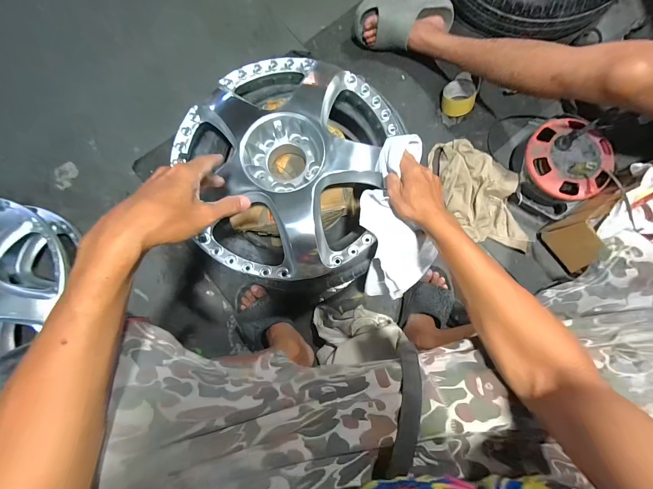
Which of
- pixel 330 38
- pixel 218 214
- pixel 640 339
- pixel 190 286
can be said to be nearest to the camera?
pixel 218 214

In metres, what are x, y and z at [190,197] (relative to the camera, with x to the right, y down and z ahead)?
(-0.132, -0.046, 0.272)

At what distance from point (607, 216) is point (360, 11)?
2.481 ft

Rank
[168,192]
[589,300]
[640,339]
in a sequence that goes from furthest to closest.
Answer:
[589,300]
[640,339]
[168,192]

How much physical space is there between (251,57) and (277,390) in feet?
3.08

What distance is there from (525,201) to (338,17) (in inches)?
30.76

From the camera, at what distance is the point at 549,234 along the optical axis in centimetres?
69.9

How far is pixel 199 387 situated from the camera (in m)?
0.31

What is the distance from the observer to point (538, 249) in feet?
2.42

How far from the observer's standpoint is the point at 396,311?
72.1cm

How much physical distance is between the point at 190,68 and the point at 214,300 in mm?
669

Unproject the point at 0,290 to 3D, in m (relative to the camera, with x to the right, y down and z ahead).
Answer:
(-0.752, 0.107, 0.647)

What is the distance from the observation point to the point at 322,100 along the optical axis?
510mm

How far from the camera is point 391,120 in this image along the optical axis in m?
0.54

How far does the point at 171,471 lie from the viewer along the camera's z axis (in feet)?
0.79

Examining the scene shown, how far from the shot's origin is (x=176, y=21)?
0.80 m

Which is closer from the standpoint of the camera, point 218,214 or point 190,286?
point 218,214

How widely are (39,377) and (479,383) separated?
0.42 metres

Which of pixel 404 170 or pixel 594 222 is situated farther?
pixel 594 222

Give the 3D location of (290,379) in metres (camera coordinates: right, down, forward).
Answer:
(-0.045, 0.170, 0.354)

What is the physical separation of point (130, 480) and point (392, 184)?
0.44m

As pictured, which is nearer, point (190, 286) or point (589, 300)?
point (589, 300)

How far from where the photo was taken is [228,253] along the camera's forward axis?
1.690 ft
